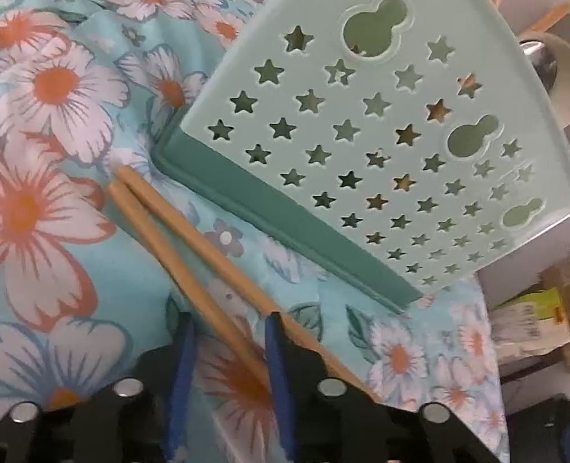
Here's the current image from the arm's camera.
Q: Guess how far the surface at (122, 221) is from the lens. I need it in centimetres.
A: 11.3
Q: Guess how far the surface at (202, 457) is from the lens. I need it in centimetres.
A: 8.8
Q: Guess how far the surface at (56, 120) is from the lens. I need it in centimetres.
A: 10.4
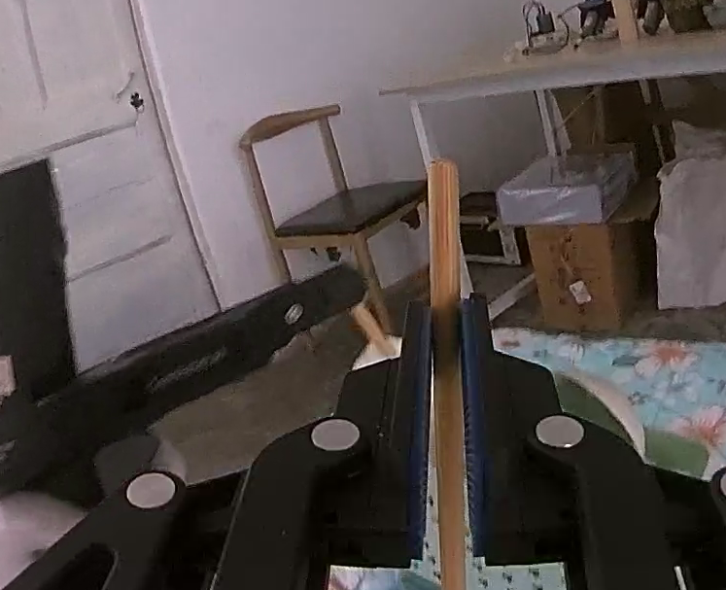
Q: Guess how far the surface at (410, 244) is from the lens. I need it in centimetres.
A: 220.3
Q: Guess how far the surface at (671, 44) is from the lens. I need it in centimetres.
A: 87.2
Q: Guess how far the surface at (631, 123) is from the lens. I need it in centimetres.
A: 187.9
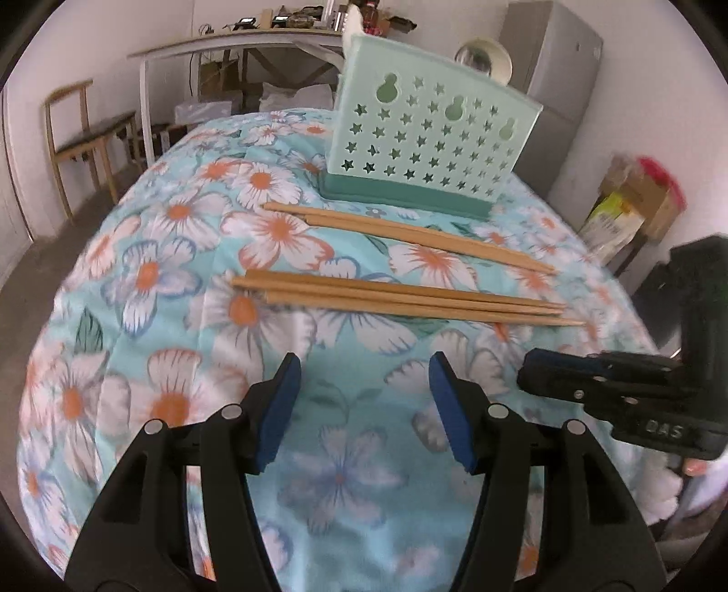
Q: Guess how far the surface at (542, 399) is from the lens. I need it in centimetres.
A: 12.8
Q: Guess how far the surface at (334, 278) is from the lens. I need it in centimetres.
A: 15.8
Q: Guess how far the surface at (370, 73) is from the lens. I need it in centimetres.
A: 15.4
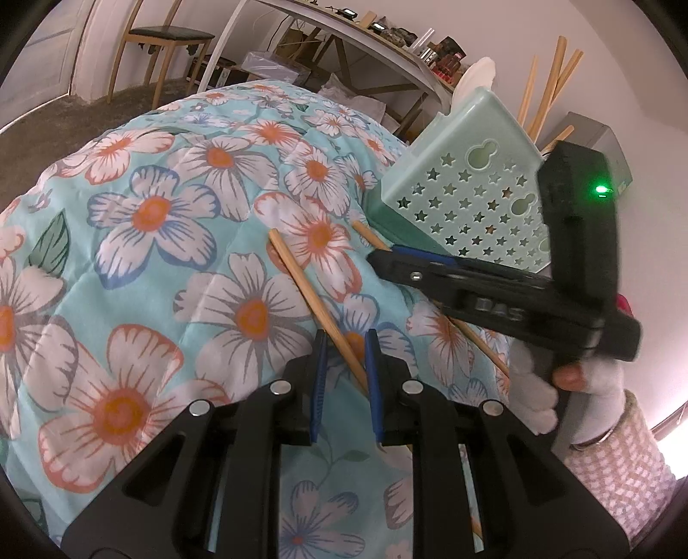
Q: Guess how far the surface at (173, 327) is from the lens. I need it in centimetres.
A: 7.8
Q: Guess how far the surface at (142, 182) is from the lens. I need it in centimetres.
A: 9.4
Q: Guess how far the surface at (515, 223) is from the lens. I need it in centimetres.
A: 18.9
